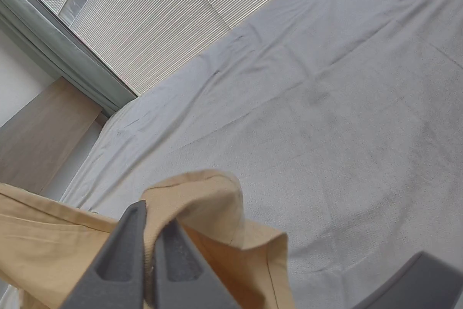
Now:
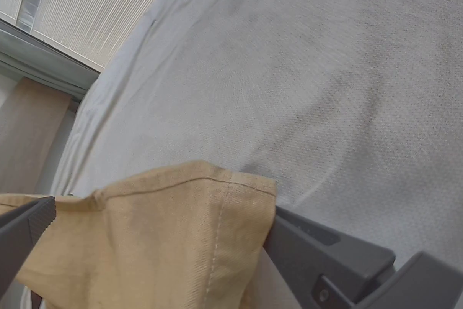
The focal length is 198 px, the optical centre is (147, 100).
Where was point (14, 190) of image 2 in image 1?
[25, 185]
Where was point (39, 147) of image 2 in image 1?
[60, 150]
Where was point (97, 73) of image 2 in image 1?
[133, 95]
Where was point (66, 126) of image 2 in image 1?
[89, 135]
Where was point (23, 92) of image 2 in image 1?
[57, 91]
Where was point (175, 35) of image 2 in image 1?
[246, 98]
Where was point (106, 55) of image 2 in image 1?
[147, 80]
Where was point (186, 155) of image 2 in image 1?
[259, 221]
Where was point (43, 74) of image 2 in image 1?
[82, 80]
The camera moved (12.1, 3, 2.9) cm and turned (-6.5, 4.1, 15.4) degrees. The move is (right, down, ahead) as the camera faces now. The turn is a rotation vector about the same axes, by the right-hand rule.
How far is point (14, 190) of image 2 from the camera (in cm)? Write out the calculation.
Match in image 1: (25, 185)
Lens distortion: too large to triangulate
Depth ~ 83.2 cm
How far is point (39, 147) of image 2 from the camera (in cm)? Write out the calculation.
Match in image 1: (60, 150)
Lens distortion: too large to triangulate
Depth ~ 104.7 cm
